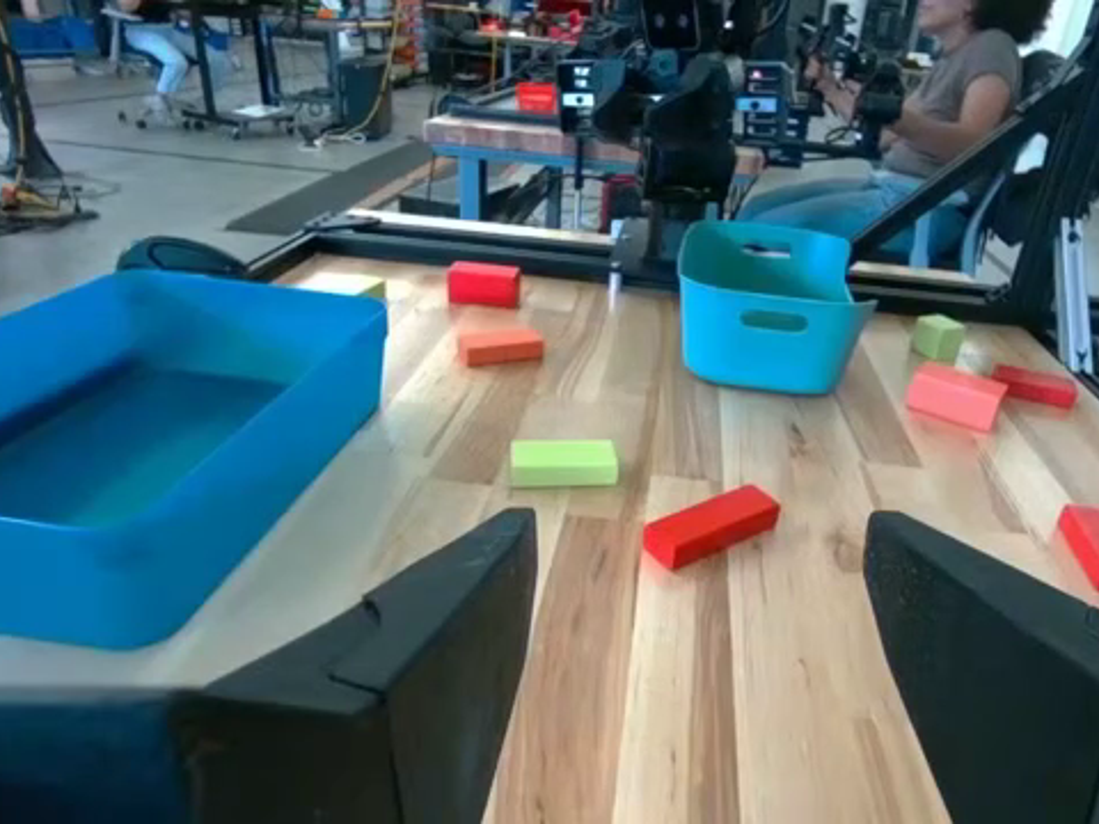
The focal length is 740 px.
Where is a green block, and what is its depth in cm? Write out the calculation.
Position in the image: (548, 461)
Opposite edges: (511, 463), (617, 463)
Size in pixels = 617 - 511 = 106 px
Real size ≈ 6.0 cm
Depth = focal length · real size / size in pixels = 740 · 6.0 / 106 = 41.9 cm
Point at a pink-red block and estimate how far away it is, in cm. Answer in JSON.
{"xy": [722, 523], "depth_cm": 38.5}
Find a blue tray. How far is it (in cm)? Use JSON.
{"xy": [136, 413], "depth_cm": 45.1}
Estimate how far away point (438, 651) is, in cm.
6.7
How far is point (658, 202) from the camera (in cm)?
72.2
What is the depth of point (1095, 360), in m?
0.70
